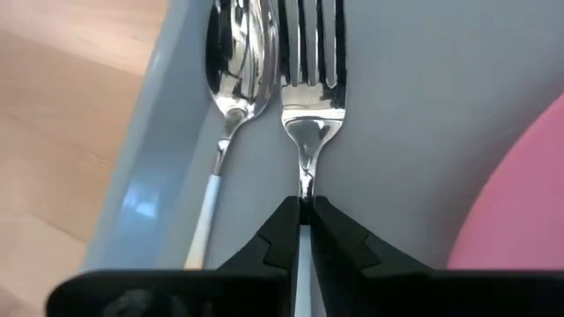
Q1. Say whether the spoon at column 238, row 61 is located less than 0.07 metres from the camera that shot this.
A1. no

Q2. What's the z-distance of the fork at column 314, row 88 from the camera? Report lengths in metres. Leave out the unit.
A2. 0.11

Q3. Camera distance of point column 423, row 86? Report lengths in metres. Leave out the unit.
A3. 0.10

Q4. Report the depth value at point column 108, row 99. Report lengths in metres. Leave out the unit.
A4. 0.15

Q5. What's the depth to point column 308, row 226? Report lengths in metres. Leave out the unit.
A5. 0.09

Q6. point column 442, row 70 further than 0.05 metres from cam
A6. yes

